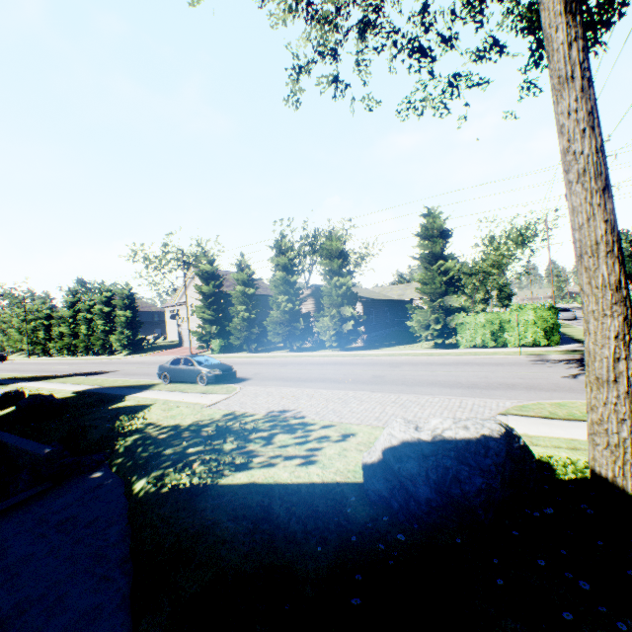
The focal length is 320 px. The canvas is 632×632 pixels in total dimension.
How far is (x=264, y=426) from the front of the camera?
9.87 meters

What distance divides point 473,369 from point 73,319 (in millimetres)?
61987

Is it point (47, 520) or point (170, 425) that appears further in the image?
point (170, 425)

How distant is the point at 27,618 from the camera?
4656 mm

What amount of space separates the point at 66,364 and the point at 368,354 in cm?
3865

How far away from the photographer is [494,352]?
64.7 feet

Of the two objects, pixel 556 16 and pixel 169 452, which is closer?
pixel 556 16

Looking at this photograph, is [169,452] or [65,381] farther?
[65,381]

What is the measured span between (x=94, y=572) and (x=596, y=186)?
1048 cm

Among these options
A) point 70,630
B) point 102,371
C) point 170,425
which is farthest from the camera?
point 102,371

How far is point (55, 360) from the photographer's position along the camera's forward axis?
48.2 meters

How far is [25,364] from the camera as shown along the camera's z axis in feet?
151

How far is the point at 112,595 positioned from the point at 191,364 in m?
12.9

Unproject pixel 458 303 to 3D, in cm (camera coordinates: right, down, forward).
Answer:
(1014, -88, 2245)

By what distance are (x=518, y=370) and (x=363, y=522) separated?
41.7ft

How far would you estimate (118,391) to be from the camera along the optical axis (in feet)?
57.3

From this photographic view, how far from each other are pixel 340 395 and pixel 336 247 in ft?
57.8

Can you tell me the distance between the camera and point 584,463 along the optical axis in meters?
5.97

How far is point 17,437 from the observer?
9719mm

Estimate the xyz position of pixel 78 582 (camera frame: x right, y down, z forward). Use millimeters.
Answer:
(-3884, 4352, 5168)

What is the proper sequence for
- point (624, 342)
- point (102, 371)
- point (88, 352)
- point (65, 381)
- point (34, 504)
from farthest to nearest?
point (88, 352) → point (102, 371) → point (65, 381) → point (34, 504) → point (624, 342)

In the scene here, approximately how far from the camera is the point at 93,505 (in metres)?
7.24

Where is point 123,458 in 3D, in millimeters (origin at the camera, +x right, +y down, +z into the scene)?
(-5475, 4068, 9008)
